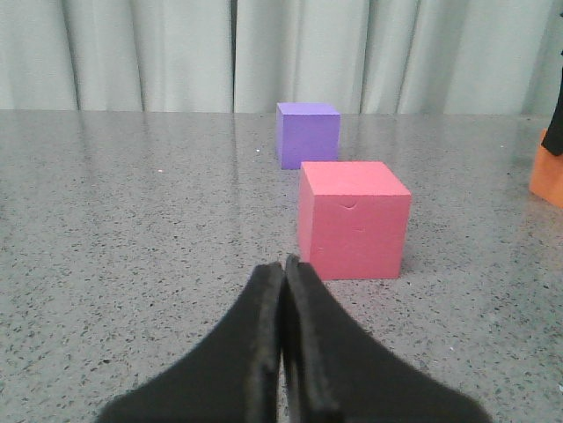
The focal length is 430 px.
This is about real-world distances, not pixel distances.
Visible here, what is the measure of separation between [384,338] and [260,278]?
0.15m

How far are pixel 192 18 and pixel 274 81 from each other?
0.511 ft

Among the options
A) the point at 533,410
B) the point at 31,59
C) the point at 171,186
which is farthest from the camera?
the point at 31,59

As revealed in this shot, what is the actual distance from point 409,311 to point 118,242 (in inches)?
8.03

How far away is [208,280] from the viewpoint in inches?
10.72

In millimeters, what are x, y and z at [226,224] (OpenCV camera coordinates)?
(-44, 26, 343)

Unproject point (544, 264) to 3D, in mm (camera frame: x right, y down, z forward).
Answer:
(182, 50, 302)

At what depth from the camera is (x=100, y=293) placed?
0.26 meters

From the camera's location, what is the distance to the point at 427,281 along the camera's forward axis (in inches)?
10.95

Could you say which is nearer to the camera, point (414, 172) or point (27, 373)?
point (27, 373)

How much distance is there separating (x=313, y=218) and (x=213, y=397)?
199mm

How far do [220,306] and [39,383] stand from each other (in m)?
0.09

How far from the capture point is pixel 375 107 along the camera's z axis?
0.73 metres

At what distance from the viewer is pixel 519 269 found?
29.6 centimetres

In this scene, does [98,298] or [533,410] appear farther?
[98,298]

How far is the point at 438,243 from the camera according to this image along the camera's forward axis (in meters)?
0.33

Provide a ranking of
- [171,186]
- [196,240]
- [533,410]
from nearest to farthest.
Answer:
[533,410] → [196,240] → [171,186]

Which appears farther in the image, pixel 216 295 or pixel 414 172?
pixel 414 172

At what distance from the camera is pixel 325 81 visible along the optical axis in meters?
0.70

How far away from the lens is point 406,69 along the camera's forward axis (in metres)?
0.71

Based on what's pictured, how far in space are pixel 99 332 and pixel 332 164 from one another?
0.577 ft

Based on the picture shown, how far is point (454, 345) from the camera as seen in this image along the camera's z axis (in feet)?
0.75

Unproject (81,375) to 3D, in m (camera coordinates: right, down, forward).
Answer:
(-0.093, 0.085, 0.201)
